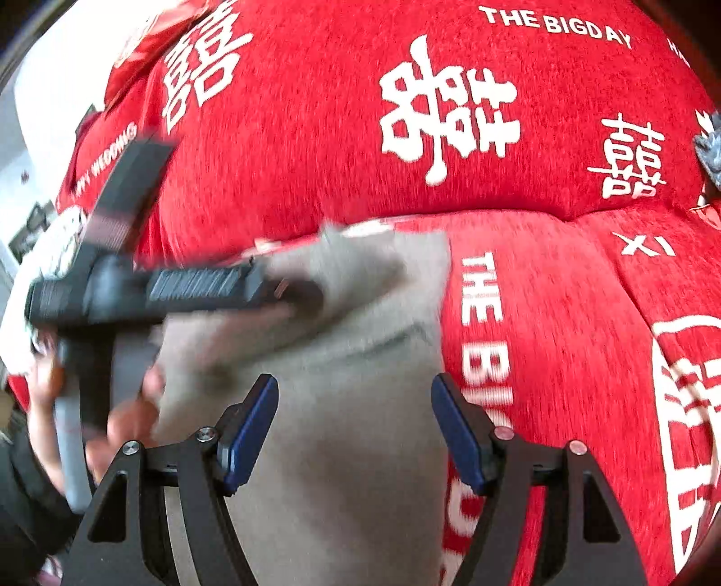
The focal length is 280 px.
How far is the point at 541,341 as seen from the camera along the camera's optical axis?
0.547 ft

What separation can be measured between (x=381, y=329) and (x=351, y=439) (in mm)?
76

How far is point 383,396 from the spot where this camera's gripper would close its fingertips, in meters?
0.05

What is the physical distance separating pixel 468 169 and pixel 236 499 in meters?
0.41

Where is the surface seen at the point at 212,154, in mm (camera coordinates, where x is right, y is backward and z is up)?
(-230, -360, 250)

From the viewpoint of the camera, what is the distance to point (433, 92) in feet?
0.85

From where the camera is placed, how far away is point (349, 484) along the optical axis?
0.13m

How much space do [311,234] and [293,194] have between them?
0.08 meters

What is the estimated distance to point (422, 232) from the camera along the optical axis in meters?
0.31

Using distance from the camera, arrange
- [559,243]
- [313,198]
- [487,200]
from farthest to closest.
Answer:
[313,198], [487,200], [559,243]

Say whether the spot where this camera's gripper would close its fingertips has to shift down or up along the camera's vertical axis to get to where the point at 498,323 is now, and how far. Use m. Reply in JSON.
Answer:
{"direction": "up", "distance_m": 0.024}

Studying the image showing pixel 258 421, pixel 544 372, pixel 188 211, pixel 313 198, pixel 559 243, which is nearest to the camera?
pixel 258 421

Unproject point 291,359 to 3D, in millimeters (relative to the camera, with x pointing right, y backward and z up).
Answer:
(-48, -208, -40)

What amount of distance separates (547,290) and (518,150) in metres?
0.20

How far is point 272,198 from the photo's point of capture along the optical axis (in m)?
0.39

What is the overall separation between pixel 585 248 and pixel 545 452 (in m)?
0.32

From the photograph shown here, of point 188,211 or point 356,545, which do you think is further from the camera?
point 188,211

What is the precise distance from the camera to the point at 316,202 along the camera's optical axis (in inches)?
15.03

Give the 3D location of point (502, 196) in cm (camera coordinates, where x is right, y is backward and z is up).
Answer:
(20.6, -32.3, 15.5)

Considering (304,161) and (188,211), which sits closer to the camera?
(304,161)

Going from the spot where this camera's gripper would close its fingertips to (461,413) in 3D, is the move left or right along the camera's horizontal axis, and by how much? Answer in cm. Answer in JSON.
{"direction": "right", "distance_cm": 3.5}

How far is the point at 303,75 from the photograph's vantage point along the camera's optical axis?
0.916 feet

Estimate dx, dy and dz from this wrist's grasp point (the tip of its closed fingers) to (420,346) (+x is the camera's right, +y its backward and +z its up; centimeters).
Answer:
(4.3, -4.9, 1.1)

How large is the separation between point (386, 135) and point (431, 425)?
32.4cm

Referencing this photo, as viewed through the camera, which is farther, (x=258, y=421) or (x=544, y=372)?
(x=544, y=372)

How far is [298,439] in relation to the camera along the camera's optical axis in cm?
16.2

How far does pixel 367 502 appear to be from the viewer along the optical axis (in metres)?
0.12
